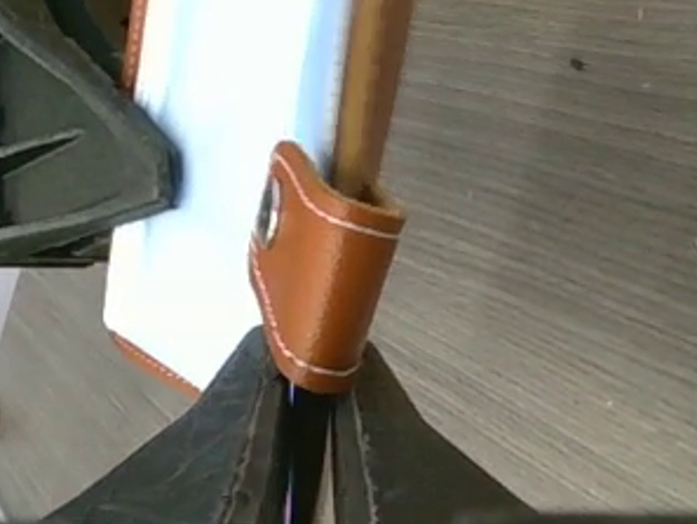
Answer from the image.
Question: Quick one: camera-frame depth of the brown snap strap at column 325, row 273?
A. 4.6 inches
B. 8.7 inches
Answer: A

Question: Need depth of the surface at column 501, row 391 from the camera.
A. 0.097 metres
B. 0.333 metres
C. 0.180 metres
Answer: B

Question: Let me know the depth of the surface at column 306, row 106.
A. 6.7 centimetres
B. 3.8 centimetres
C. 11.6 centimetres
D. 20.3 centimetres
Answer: D

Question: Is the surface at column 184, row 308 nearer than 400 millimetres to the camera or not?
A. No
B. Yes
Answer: B

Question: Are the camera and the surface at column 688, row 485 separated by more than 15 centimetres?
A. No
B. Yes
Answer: B

